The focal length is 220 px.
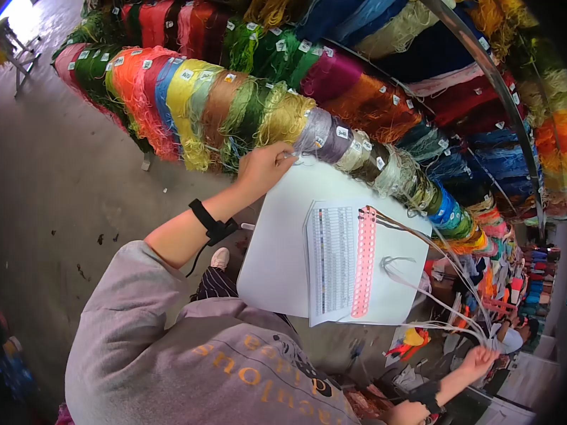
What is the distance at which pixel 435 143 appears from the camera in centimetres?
50.8

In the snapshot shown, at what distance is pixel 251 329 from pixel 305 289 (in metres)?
0.207

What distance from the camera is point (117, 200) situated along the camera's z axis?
3.416 feet

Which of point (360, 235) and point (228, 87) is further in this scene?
point (360, 235)

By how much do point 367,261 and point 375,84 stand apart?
0.445m

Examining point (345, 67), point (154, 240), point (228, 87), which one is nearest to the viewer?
point (154, 240)

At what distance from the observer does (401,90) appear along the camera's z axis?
0.431 meters

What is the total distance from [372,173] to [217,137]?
0.376 m

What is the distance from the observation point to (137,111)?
1.239ft

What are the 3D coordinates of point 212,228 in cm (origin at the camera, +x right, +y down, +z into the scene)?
(-11.9, 2.6, 35.3)

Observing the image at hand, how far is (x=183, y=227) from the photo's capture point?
0.323 metres

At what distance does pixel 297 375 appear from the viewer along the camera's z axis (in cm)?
24.1

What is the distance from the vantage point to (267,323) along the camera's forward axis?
1.401ft

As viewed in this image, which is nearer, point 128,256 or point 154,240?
point 128,256

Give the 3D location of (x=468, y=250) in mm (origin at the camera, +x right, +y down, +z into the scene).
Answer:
(887, 172, 743)

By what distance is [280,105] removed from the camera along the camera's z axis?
37.4 cm

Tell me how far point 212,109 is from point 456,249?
110.9cm

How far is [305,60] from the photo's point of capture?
403 millimetres

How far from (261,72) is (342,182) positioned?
34.6 cm

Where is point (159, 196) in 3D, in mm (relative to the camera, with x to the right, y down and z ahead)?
(-723, -94, 1137)

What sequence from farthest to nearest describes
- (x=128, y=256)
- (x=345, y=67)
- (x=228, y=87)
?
1. (x=345, y=67)
2. (x=228, y=87)
3. (x=128, y=256)

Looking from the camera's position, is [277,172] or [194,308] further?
[194,308]

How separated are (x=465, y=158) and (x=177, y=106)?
2.714 ft
